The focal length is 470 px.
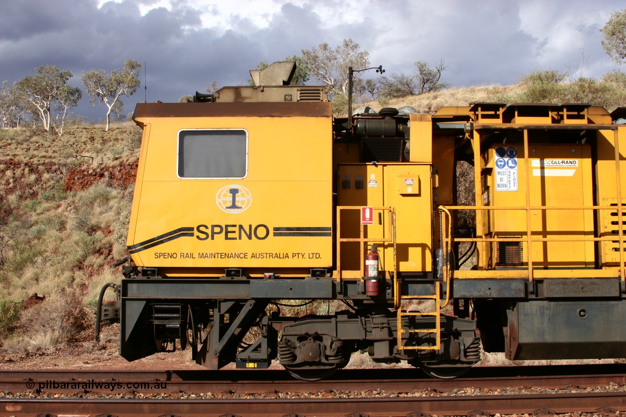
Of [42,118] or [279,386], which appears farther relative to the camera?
[42,118]

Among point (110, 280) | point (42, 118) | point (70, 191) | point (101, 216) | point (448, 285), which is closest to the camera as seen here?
point (448, 285)

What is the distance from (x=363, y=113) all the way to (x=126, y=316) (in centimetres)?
427

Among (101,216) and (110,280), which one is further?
(101,216)

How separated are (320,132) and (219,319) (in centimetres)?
276

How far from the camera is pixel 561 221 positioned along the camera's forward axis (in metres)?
6.60

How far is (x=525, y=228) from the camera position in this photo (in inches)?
258

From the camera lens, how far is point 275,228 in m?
5.96

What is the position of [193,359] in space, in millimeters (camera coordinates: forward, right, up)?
(6586, -1666, -2107)

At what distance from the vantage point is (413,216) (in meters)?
6.29

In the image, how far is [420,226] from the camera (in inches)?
246

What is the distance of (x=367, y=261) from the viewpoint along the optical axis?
5.84m

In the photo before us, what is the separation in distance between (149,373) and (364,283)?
12.2 ft

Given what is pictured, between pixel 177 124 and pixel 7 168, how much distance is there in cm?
2509

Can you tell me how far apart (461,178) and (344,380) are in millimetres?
10938

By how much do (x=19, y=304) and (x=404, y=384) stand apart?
10.8 m

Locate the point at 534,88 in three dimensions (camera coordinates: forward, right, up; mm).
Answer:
(21812, 10254, 5575)

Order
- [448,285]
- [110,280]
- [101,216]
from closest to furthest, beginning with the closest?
[448,285] < [110,280] < [101,216]

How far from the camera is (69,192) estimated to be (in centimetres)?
2316

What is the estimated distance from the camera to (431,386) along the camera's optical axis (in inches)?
255

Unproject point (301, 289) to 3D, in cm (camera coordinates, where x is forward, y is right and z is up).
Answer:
(590, -14, -102)

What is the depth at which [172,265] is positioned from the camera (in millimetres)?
5992

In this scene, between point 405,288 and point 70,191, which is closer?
point 405,288
